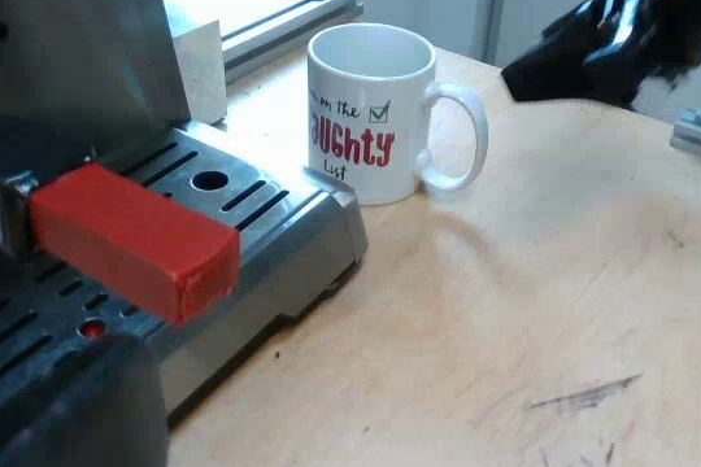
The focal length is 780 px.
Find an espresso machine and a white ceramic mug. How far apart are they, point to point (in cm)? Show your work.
Espresso machine: at (92, 99), depth ≈ 41.3 cm
White ceramic mug: at (375, 92), depth ≈ 46.7 cm
Offset across the image ≈ 14.4 cm
Depth offset = 46.7 - 41.3 = 5.4 cm
Straight-line distance = sqrt(offset across the image^2 + depth offset^2) = sqrt(14.4^2 + 5.4^2) = 15.4 cm
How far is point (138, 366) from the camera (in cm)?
10.9
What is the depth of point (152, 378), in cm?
11.6
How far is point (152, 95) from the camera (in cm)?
45.2
